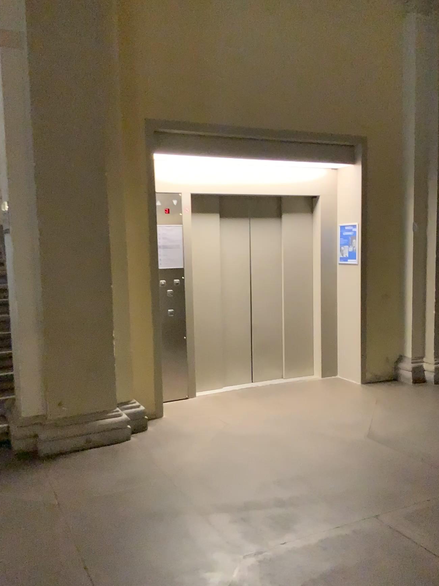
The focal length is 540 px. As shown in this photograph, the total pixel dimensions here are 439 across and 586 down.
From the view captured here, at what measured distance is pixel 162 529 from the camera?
2.96 meters

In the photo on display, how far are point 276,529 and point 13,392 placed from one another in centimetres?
241

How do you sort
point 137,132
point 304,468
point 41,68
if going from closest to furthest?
point 304,468 < point 41,68 < point 137,132

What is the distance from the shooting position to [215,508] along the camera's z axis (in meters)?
3.18

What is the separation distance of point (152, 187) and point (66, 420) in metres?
2.15

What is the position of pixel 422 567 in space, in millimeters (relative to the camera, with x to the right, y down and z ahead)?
(972, 1309, 2576)

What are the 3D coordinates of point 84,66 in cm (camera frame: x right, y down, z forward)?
(-104, -174, 414)

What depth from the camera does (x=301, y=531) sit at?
2917mm

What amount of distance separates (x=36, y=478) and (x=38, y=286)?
1430mm

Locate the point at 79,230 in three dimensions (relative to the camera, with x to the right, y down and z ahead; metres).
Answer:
(-1.10, -0.49, 4.21)

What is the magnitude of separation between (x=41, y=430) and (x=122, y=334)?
1.02m

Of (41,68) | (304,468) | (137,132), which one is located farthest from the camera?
(137,132)

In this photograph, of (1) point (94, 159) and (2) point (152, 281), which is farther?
(2) point (152, 281)

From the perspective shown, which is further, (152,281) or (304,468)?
(152,281)

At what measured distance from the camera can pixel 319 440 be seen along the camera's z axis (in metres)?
4.25

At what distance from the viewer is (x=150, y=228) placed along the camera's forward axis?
4815mm

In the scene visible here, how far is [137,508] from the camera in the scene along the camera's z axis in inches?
126

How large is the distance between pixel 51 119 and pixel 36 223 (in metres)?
0.79

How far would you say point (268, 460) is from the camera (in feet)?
12.7

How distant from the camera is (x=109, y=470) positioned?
3.77m

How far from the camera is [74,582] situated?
2511mm

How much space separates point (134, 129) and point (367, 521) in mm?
3608

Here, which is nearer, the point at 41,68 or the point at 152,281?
the point at 41,68
